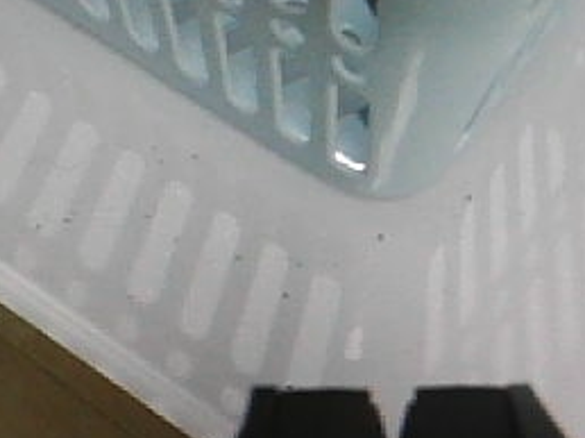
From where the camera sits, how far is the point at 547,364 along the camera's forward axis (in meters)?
0.346

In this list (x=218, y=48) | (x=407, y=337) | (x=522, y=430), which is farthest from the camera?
(x=407, y=337)

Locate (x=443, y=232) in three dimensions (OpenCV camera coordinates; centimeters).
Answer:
(4.9, 0.4, 36.3)

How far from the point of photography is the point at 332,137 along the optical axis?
331mm

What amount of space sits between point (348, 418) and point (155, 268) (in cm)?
25.2

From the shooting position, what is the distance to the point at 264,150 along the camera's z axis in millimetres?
373

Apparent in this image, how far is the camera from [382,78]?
11.03 inches

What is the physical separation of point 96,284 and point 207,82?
72 millimetres

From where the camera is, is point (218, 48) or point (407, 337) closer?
point (218, 48)

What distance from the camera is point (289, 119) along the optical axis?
1.143 ft

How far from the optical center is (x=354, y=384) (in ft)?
1.148

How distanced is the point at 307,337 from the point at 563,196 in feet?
0.326

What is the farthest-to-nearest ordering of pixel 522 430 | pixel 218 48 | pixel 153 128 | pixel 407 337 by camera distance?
1. pixel 153 128
2. pixel 407 337
3. pixel 218 48
4. pixel 522 430

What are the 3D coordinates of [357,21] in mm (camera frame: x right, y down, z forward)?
(16, -49, 276)

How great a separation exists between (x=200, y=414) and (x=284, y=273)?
0.051 m

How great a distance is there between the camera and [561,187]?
14.60 inches

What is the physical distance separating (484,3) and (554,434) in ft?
0.503

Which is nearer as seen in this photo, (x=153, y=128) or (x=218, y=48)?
(x=218, y=48)

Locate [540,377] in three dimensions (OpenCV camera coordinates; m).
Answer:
(0.077, 0.049, 0.344)

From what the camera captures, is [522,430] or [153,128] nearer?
[522,430]

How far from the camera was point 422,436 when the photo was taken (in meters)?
0.106

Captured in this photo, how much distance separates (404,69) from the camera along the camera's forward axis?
0.271 m

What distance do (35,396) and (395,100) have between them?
94.3cm
